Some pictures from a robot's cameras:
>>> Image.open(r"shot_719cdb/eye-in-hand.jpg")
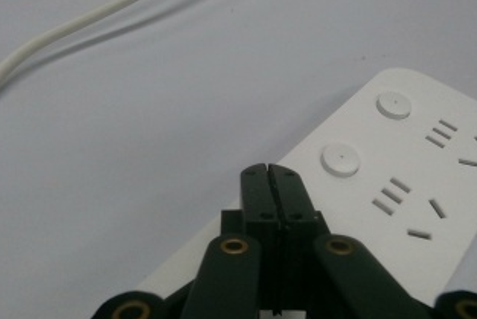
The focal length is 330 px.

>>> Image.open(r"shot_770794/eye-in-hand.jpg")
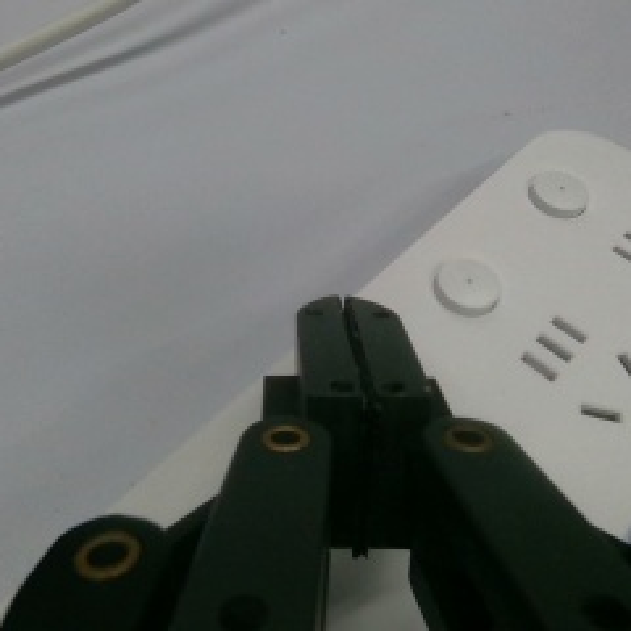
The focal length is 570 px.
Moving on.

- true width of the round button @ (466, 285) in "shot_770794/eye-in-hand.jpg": 1.5 centimetres
